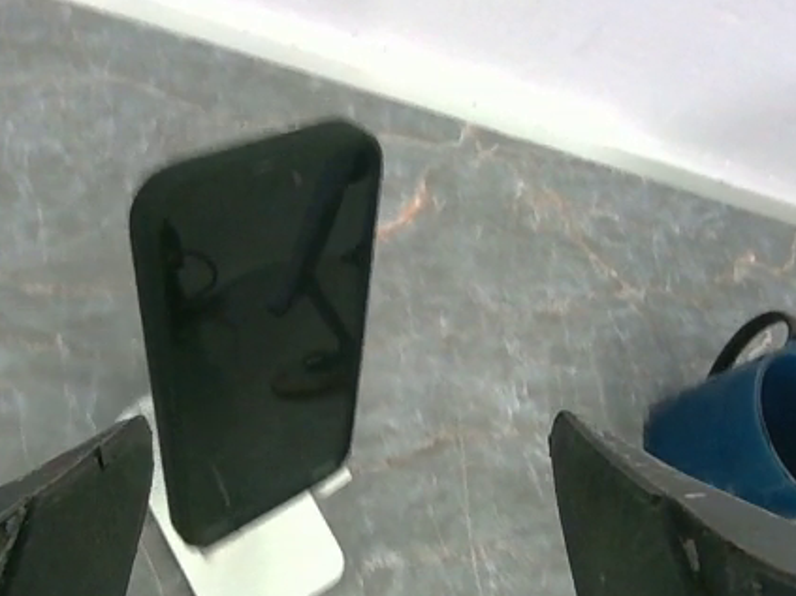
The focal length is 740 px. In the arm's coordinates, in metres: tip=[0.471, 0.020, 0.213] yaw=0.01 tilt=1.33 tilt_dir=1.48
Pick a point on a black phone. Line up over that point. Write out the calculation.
Black phone: pixel (254, 234)
Where the gripper would land: (215, 538)
Error right in the image ~ -0.014 m, ignoring height (the point only appears right of the landing spot because of the viewpoint)
Error up in the image ~ 0.063 m
Image right, in the arm's axes = (cos(yaw), sin(yaw)) = (cos(0.01), sin(0.01)) = (1.000, 0.010)
Image up, in the arm's axes = (-sin(yaw), cos(yaw)) = (-0.010, 1.000)
Move = error right * image right + error up * image up = -0.014 * (1.000, 0.010) + 0.063 * (-0.010, 1.000) = (-0.015, 0.063) m
Target = tip + move = (0.471, 0.020) + (-0.015, 0.063) = (0.456, 0.083) m
Distance to move = sqrt((-0.015)**2 + 0.063**2) = 0.065 m
Lined up already (within 0.02 m)? 0.065 >= 0.02, so no
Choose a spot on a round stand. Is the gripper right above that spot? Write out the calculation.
Round stand: pixel (249, 581)
Where the gripper would land: (215, 538)
Error right in the image ~ 0.027 m
Error up in the image ~ -0.007 m
Image right, in the arm's axes = (cos(yaw), sin(yaw)) = (cos(0.01), sin(0.01)) = (1.000, 0.010)
Image up, in the arm's axes = (-sin(yaw), cos(yaw)) = (-0.010, 1.000)
Move = error right * image right + error up * image up = 0.027 * (1.000, 0.010) + (-0.007) * (-0.010, 1.000) = (0.027, -0.007) m
Target = tip + move = (0.471, 0.020) + (0.027, -0.007) = (0.498, 0.013) m
Distance to move = sqrt(0.027**2 + (-0.007)**2) = 0.028 m
Lined up (within 0.02 m)? 0.028 >= 0.02, so no
